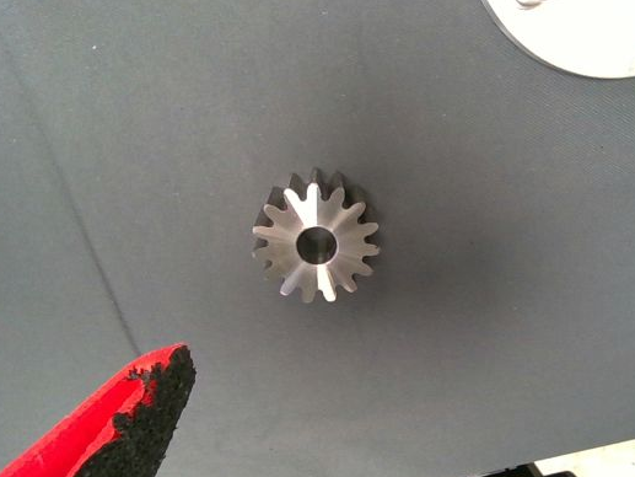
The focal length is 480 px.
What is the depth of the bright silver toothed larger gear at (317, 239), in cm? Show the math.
Real size ≈ 5.2 cm
Edge pixels: (281, 189), (354, 289)
Size in the image = √((354 − 281)² + (289 − 189)²) = 124 px
Depth = focal length × real size / size in the image = 480 × 5.2 / 124 = 20.1 cm
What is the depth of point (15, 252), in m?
0.21
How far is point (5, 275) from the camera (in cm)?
21.8
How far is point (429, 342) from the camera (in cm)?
25.8
